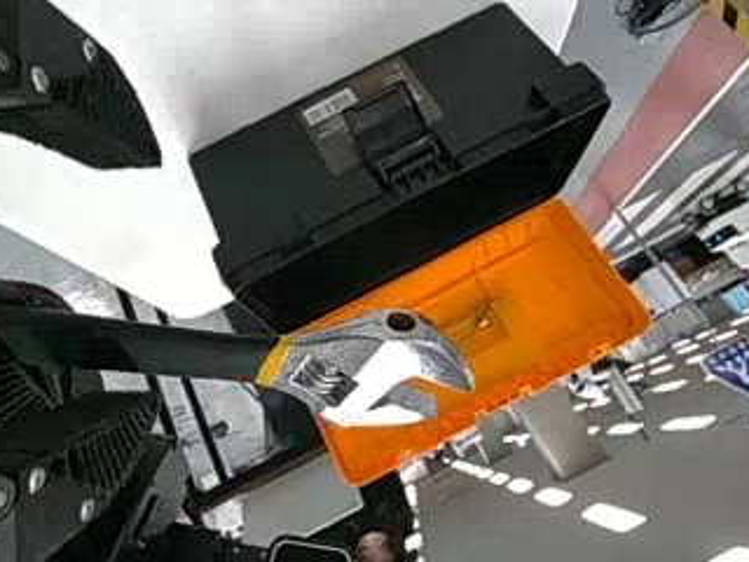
> Next: overall length of the black toolbox. I need it in centimetres. Number only.
34.0
> what depth is the black toolbox at
I need it in centimetres. Number only.
41.2
